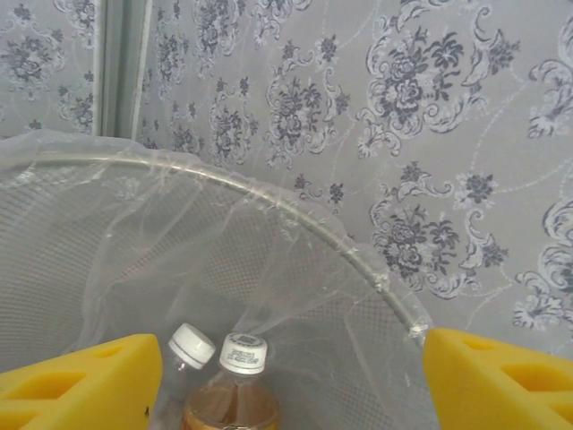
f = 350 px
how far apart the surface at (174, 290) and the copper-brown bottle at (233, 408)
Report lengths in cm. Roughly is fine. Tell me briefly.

I'd say 9 cm.

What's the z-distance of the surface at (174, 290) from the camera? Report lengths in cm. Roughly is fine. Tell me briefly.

I'd estimate 24 cm.

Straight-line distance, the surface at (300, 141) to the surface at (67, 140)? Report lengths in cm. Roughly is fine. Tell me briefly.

That's roughly 14 cm.

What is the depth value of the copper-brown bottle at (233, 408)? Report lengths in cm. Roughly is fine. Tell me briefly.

About 22 cm from the camera.

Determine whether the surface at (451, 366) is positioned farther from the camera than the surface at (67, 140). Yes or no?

No.

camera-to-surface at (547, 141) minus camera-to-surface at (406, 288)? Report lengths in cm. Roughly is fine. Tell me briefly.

Around -3 cm, I think.

